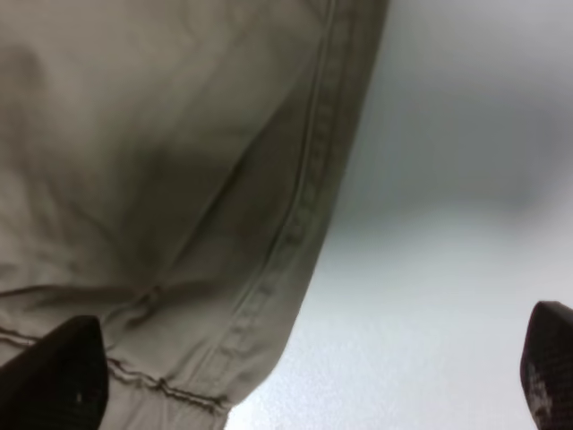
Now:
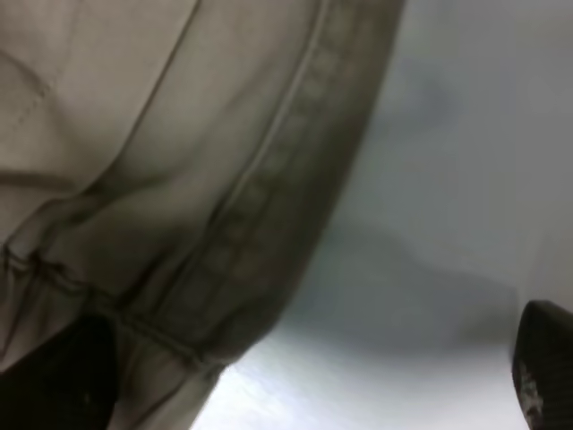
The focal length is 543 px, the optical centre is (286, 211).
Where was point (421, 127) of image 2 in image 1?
[348, 250]
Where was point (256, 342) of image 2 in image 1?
[248, 396]
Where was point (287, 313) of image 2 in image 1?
[268, 374]
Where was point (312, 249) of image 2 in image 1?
[284, 330]
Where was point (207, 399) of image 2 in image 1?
out of view
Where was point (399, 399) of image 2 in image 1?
out of view
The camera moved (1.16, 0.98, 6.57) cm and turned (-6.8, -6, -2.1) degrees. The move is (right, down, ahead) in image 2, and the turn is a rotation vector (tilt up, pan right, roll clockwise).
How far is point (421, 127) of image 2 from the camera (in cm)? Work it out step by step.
Same point in image 1: (348, 250)
Lens distortion: small
With the camera's turn undone = (348, 250) rotated by (6.8, 6, 2.1) degrees = (406, 189)
Disparity in y = 189 - 127 = 62 px
Pixels from centre = 189 - 211 = -22 px
Depth = (focal length * move down - pixels from centre * move ahead) / disparity = (543 * 0.98 - (-22) * 6.57) / 62 = (532.14 - (-144.54)) / 62 = 676.68 / 62 = 10.9 cm
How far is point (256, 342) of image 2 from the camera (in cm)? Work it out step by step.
Same point in image 1: (248, 396)
Lens distortion: small
With the camera's turn undone = (248, 396) rotated by (6.8, 6, 2.1) degrees = (300, 326)
Disparity in x = 300 - 256 = 44 px
Pixels from centre = 300 - 286 = 14 px
Depth = (focal length * move right - pixels from centre * move ahead) / disparity = (543 * 1.16 - 14 * 6.57) / 44 = (629.88 - 91.98) / 44 = 537.9 / 44 = 12.2 cm
